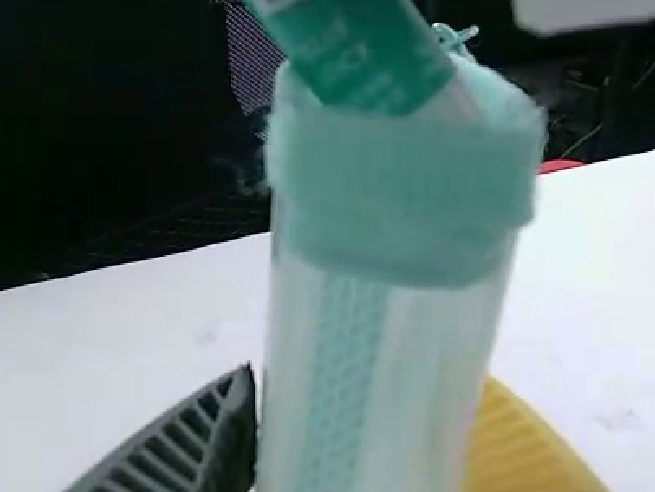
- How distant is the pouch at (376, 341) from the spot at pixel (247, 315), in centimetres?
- ~39.3 centimetres
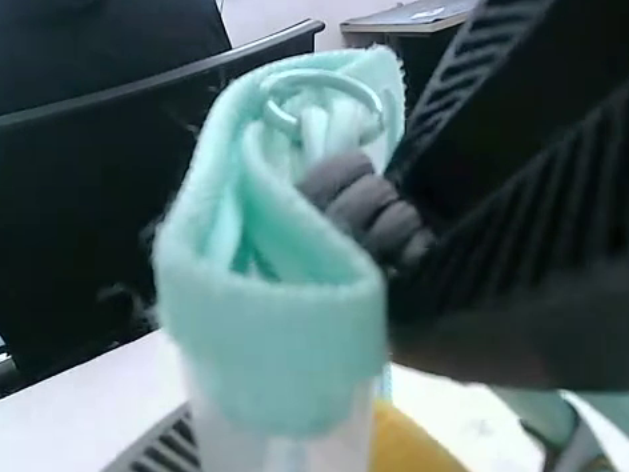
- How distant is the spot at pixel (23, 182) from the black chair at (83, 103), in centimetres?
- ~9.7 centimetres
